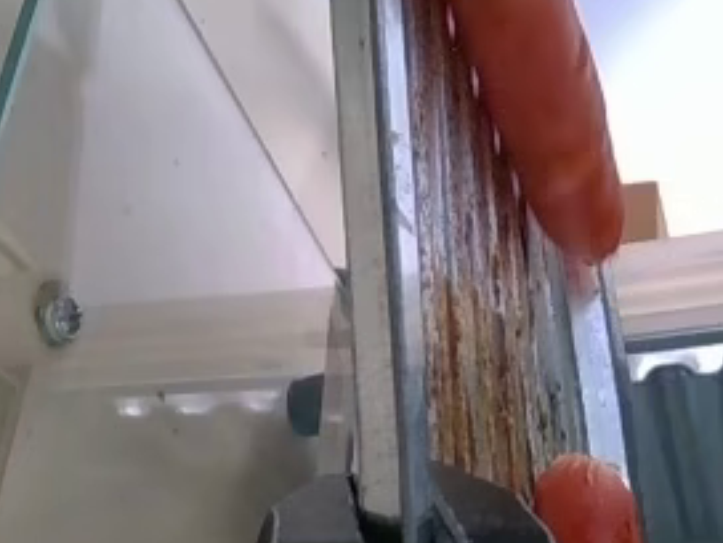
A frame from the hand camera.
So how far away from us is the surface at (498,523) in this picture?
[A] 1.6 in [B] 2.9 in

B

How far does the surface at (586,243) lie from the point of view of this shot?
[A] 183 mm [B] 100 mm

A

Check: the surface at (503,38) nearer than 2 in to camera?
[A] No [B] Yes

A

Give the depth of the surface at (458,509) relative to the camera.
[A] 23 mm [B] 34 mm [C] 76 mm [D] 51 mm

C

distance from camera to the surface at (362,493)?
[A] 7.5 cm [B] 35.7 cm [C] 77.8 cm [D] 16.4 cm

A

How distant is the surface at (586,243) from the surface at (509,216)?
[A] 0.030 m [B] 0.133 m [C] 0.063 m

A

